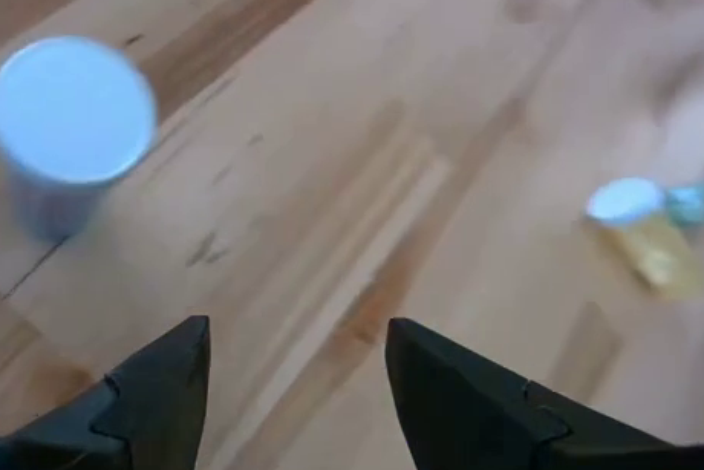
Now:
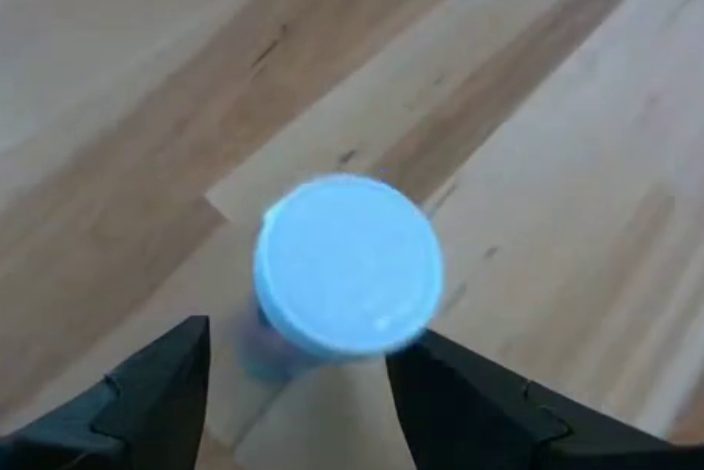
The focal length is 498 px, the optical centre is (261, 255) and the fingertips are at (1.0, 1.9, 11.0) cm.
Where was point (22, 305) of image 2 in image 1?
out of view
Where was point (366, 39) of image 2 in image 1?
out of view
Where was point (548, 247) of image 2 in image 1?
[302, 139]
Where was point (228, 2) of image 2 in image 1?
out of view
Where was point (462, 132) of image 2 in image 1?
[239, 33]
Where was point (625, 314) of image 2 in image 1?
[351, 199]
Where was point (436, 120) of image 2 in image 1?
[218, 18]
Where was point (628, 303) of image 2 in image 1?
[354, 191]
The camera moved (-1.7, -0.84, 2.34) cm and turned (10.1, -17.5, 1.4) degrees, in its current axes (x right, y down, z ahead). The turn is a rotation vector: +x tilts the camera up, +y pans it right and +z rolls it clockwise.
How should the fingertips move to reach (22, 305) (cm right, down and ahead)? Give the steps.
Match in image 1: out of view, so can't triangulate
Estimated depth ≈ 11.3 cm
Right of the camera = (x − centre x) × depth ÷ focal length = (22 − 261) × 11.3 ÷ 498 = -5.4 cm
Down from the camera = (y − centre y) × depth ÷ focal length = (305 − 255) × 11.3 ÷ 498 = 1.1 cm
Offset = (right, down, depth) − fingertips = (-5.4, 1.1, 11.3) − (1.0, 1.9, 11.0) = (-6.4, -0.8, 0.3) cm
Between the fingers? no
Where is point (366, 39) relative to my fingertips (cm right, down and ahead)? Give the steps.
Match in image 1: out of view, so can't triangulate
Estimated depth ≈ 15.6 cm
Right of the camera = (x − centre x) × depth ÷ focal length = (366 − 261) × 15.6 ÷ 498 = 3.3 cm
Down from the camera = (y − centre y) × depth ÷ focal length = (39 − 255) × 15.6 ÷ 498 = -6.8 cm
Offset = (right, down, depth) − fingertips = (3.3, -6.8, 15.6) − (1.0, 1.9, 11.0) = (2.3, -8.7, 4.6) cm
Between the fingers? no
